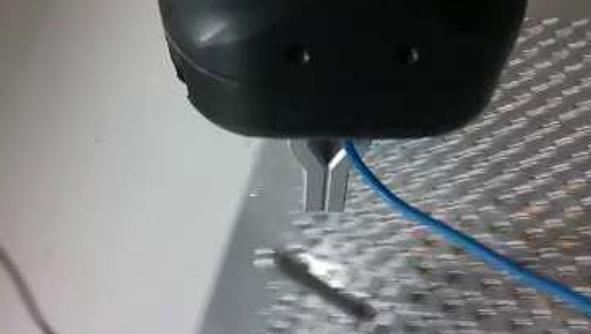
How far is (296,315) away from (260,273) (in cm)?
4.3

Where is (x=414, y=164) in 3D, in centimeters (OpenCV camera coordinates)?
(8.9, -0.2, 36.9)

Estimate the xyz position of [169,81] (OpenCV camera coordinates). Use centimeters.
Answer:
(-12.7, -8.6, 49.9)

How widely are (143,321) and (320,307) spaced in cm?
14.8

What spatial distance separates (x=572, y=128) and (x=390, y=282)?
164mm

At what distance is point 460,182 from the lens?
35.3 cm

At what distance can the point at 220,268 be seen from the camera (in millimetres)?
387

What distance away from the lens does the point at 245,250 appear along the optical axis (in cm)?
38.5

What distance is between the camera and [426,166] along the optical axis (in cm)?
36.6

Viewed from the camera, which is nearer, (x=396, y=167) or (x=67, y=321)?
(x=396, y=167)

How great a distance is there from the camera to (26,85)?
0.568 meters

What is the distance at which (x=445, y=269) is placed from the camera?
33.2 centimetres

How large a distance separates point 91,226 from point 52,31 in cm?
27.8

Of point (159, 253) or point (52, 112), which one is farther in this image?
point (52, 112)

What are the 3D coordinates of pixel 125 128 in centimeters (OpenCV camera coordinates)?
(-16.8, -3.8, 48.8)

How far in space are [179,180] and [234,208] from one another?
0.065m

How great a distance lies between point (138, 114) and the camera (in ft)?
1.607

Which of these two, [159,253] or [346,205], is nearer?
[346,205]

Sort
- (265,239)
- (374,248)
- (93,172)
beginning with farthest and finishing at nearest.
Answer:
(93,172) → (265,239) → (374,248)

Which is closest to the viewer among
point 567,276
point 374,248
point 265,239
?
point 567,276

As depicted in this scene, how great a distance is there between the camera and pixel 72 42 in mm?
573

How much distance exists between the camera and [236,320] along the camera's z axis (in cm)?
36.5

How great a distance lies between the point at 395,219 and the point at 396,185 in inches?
1.05
